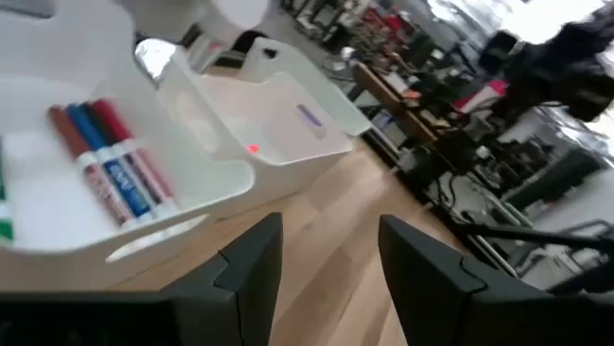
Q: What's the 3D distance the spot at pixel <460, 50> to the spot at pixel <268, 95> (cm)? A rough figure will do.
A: Roughly 372 centimeters
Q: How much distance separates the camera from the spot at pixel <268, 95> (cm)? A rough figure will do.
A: Roughly 40 centimeters
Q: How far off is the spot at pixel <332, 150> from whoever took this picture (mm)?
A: Roughly 389 millimeters
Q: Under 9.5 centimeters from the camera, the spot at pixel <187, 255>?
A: No
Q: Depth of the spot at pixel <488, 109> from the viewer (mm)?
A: Roughly 542 millimeters
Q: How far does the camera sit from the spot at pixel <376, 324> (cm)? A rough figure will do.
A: Roughly 31 centimeters
